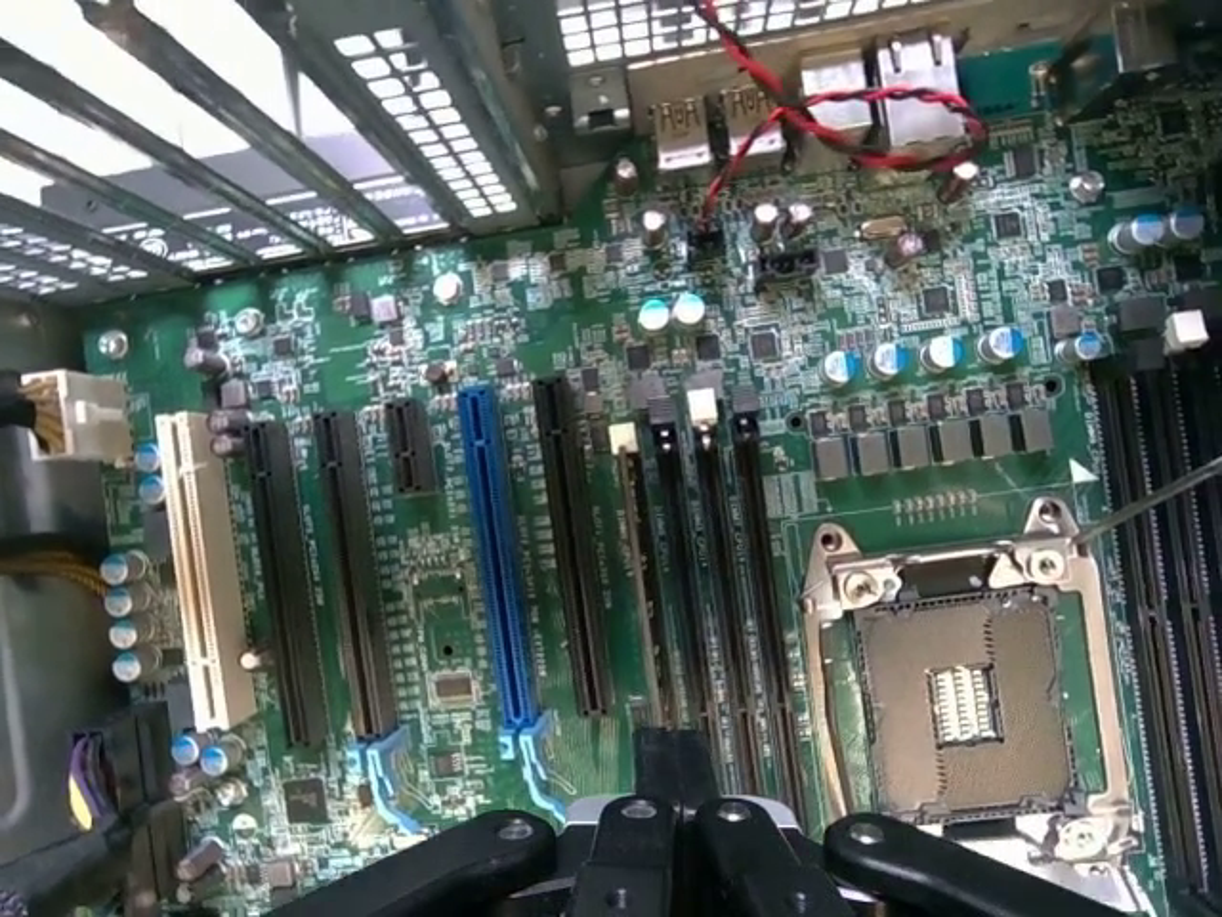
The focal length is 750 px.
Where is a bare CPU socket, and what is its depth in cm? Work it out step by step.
Location: (957, 703)
Edge pixels: (954, 603), (976, 816)
Apparent span = √((976 − 954)² + (816 − 603)²) = 214 px
Real span ≈ 5.6 cm
Depth = focal length × real span ÷ apparent span = 750 × 5.6 ÷ 214 = 19.6 cm
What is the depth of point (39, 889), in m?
0.148
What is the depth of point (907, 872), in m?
0.085
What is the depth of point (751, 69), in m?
0.170
